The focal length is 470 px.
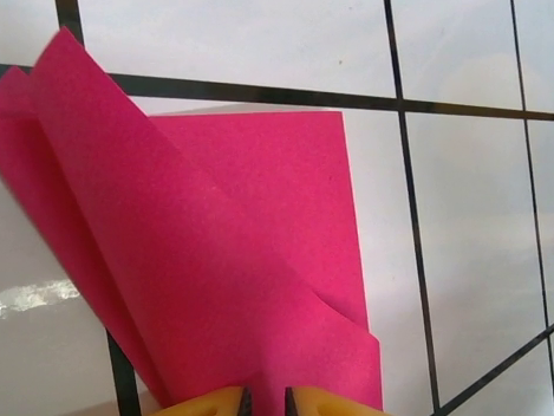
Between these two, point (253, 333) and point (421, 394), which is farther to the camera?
point (421, 394)

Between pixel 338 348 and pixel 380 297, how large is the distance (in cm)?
3.2

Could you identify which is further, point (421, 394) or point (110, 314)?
point (421, 394)

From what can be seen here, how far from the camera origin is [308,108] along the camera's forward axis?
0.120 m

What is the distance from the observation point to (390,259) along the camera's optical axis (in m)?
0.138

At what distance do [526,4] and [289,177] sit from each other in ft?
0.620

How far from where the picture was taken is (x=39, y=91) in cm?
6.8

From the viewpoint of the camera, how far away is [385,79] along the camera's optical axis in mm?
145

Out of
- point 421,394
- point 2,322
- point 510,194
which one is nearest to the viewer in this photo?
point 2,322

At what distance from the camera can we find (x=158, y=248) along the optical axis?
7.7cm

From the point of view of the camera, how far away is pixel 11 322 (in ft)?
0.230

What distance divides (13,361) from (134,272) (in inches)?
0.89

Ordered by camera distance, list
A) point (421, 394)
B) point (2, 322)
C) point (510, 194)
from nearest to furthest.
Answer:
1. point (2, 322)
2. point (421, 394)
3. point (510, 194)

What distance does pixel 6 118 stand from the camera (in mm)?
72

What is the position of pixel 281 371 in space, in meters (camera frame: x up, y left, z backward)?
(-0.034, -0.001, -0.096)

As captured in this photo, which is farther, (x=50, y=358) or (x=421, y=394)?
(x=421, y=394)

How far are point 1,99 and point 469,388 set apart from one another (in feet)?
0.542

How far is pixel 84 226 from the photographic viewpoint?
0.077 meters

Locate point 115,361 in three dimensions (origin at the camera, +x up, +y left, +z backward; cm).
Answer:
(-2.7, 2.9, -8.0)

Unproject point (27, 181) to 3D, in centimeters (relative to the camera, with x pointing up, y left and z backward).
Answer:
(0.4, 4.0, -7.3)

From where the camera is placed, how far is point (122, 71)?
0.087m

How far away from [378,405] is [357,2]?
112 mm

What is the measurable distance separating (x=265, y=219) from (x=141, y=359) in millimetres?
38
